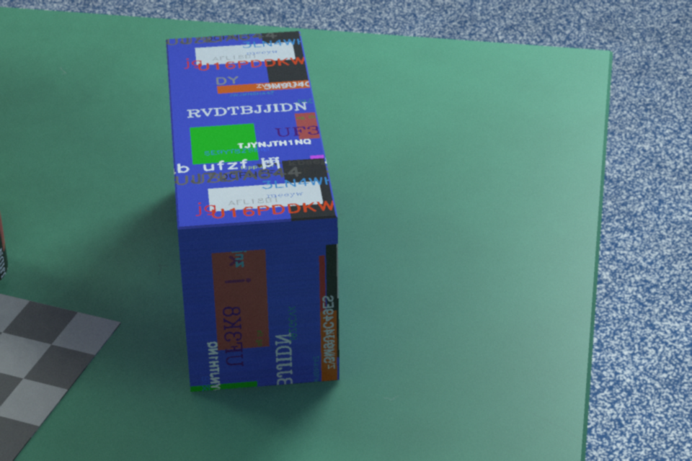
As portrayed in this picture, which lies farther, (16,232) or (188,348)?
(16,232)

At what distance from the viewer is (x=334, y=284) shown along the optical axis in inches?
28.73

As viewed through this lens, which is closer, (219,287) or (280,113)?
(219,287)

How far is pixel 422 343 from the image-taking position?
2.572 ft

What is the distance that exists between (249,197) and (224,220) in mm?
21

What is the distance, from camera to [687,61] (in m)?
2.336

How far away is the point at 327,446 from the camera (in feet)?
2.381

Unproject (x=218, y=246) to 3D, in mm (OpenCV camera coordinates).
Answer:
(-55, 7, 711)

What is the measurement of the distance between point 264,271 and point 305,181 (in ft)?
0.145

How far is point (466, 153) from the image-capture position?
92.0 centimetres

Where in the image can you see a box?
[252,213]

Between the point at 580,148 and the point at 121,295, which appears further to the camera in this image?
the point at 580,148

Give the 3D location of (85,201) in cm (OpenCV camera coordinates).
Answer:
(-13.9, -1.6, 88.4)

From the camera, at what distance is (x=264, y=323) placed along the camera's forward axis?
0.737m

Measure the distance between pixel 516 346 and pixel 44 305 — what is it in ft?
0.752

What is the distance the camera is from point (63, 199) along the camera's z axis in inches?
34.89

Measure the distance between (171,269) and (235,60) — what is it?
10.9 cm

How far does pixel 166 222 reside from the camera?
0.868m
